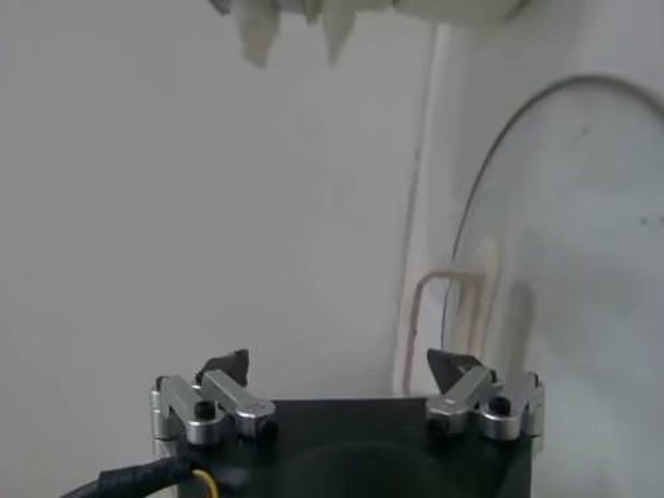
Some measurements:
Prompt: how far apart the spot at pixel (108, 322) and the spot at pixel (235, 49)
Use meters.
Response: The estimated distance from the spot at pixel (235, 49) to the spot at pixel (108, 322) is 0.451 m.

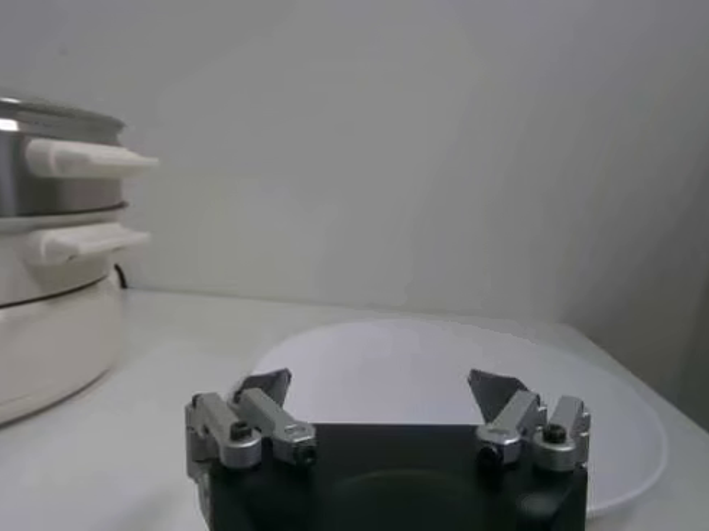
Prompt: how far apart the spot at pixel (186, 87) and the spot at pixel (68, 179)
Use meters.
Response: The estimated distance from the spot at pixel (68, 179) to the spot at pixel (186, 87) is 0.352 m.

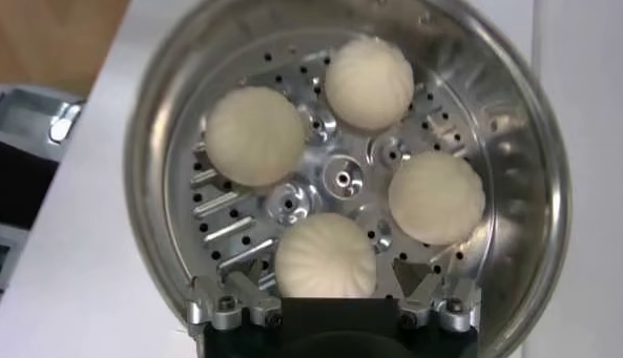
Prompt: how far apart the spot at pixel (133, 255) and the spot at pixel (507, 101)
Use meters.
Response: The estimated distance from the spot at pixel (507, 101) to the spot at pixel (133, 255) is 0.394 m.

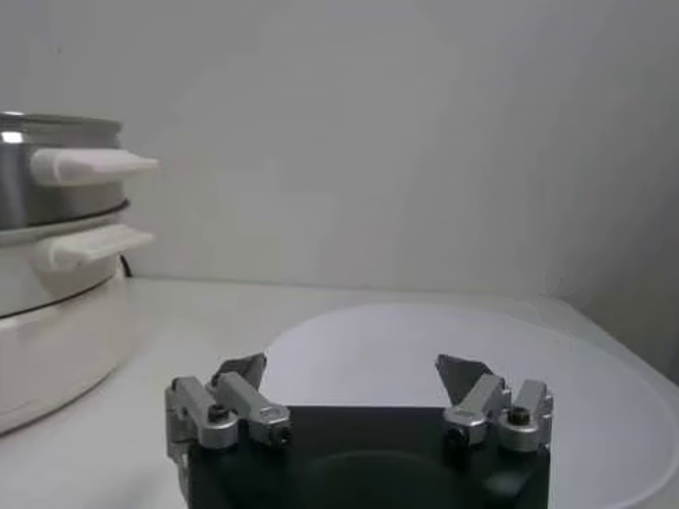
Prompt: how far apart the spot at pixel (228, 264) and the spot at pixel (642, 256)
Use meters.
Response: The estimated distance from the spot at pixel (642, 256) to the spot at pixel (228, 264) is 0.601 m.

